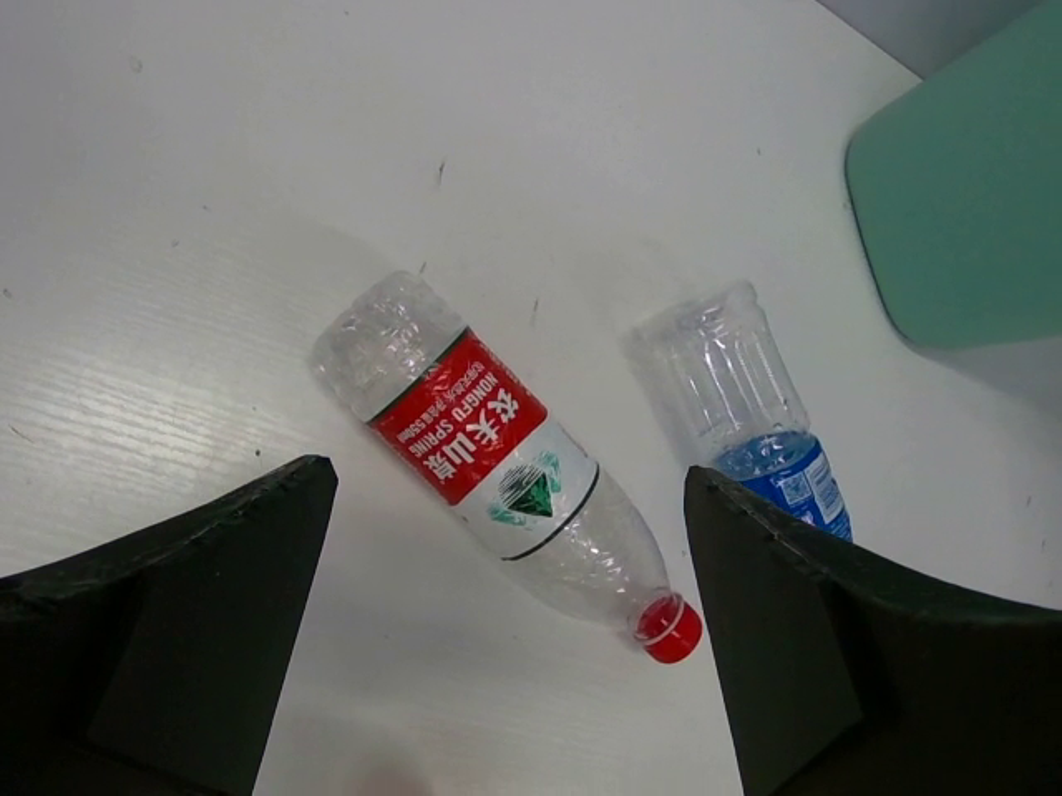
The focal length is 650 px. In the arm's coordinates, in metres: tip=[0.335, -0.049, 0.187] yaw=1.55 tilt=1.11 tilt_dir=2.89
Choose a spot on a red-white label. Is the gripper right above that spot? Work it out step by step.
Red-white label: pixel (462, 418)
Going straight down, the gripper lands at: (363, 498)
Offset right in the image ≈ 0.025 m
Offset up in the image ≈ 0.031 m
Image right, in the arm's axes = (cos(yaw), sin(yaw)) = (cos(1.55), sin(1.55)) = (0.021, 1.000)
Image up, in the arm's axes = (-sin(yaw), cos(yaw)) = (-1.000, 0.021)
Move = offset right · image right + offset up · image up = 0.025 · (0.021, 1.000) + 0.031 · (-1.000, 0.021) = (-0.030, 0.026) m
Target = tip + move = (0.335, -0.049) + (-0.030, 0.026) = (0.305, -0.023) m
Length of the move = √((-0.030)² + 0.026²) = 0.040 m
Lined up (within 0.02 m)? 0.040 ≥ 0.02, so no
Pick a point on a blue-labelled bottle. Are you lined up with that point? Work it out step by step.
Blue-labelled bottle: pixel (720, 388)
Going straight down, the gripper lands at: (363, 498)
Offset right in the image ≈ 0.178 m
Offset up in the image ≈ 0.062 m
Image right, in the arm's axes = (cos(yaw), sin(yaw)) = (cos(1.55), sin(1.55)) = (0.021, 1.000)
Image up, in the arm's axes = (-sin(yaw), cos(yaw)) = (-1.000, 0.021)
Move = offset right · image right + offset up · image up = 0.178 · (0.021, 1.000) + 0.062 · (-1.000, 0.021) = (-0.058, 0.179) m
Target = tip + move = (0.335, -0.049) + (-0.058, 0.179) = (0.277, 0.130) m
Length of the move = √((-0.058)² + 0.179²) = 0.188 m
Lined up (within 0.02 m)? 0.188 ≥ 0.02, so no
